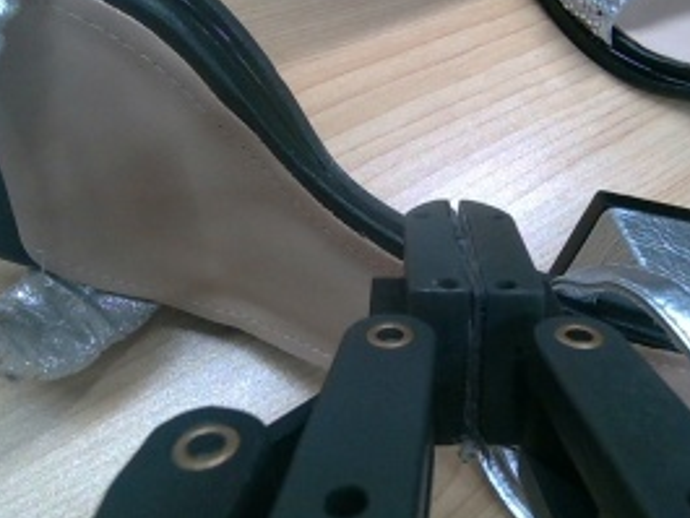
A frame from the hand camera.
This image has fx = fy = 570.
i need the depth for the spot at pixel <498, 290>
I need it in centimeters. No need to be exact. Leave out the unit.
8
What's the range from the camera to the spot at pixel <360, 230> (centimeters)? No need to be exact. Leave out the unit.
10
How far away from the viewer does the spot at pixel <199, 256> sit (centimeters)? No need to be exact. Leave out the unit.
14
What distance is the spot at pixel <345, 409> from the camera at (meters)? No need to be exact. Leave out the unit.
0.06
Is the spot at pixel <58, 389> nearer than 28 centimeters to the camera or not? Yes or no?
Yes
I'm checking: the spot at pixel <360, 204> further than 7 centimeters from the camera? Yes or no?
Yes
